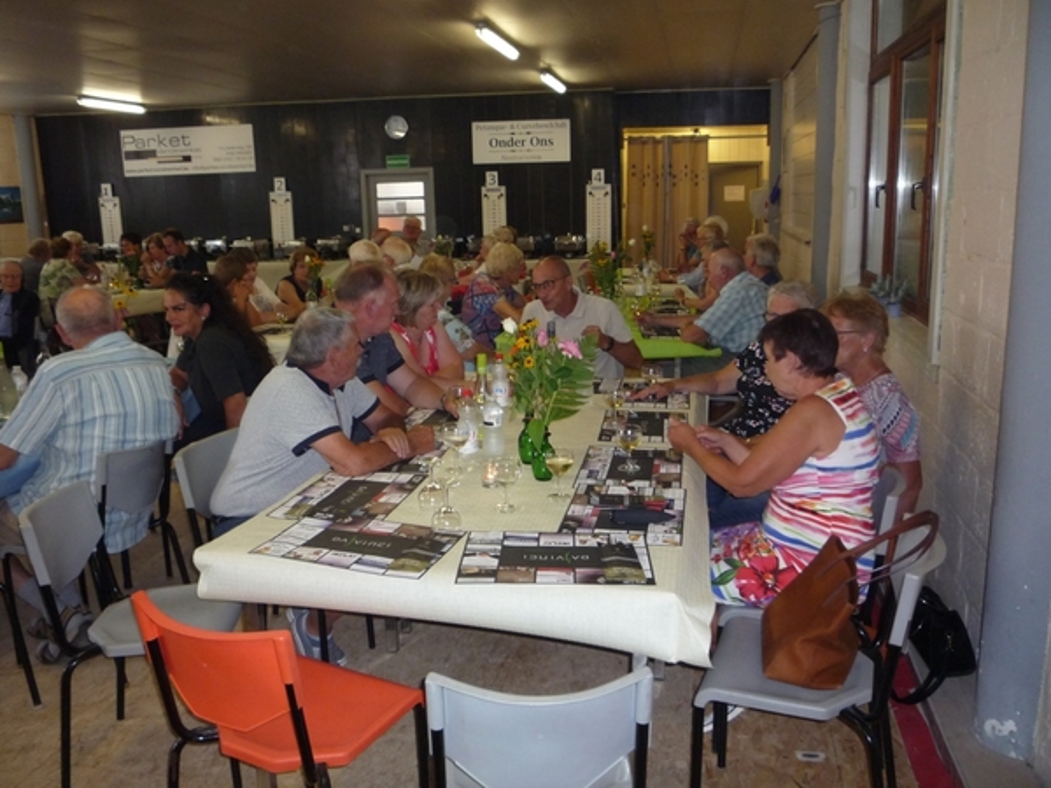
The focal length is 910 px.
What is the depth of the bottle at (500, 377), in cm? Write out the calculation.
Opposite edges: (500, 354), (500, 406)
Actual span ≈ 20.5 cm
Apparent span = 406 - 354 = 52 px
Distance from the camera = focal length * actual span / apparent span = 910 * 20.5 / 52 = 358.8 cm
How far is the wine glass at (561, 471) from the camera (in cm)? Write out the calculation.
Opposite edges: (560, 448), (560, 501)
Actual span ≈ 14.1 cm
Apparent span = 501 - 448 = 53 px
Distance from the camera = focal length * actual span / apparent span = 910 * 14.1 / 53 = 242.1 cm
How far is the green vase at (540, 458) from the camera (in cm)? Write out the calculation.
Opposite edges: (544, 429), (541, 481)
Actual span ≈ 15.0 cm
Apparent span = sqrt((544 - 541)^2 + (481 - 429)^2) = 52 px
Distance from the camera = focal length * actual span / apparent span = 910 * 15.0 / 52 = 262.5 cm
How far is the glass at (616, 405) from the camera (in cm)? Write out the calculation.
Opposite edges: (617, 386), (617, 429)
Actual span ≈ 15.0 cm
Apparent span = 429 - 386 = 43 px
Distance from the camera = focal length * actual span / apparent span = 910 * 15.0 / 43 = 317.4 cm
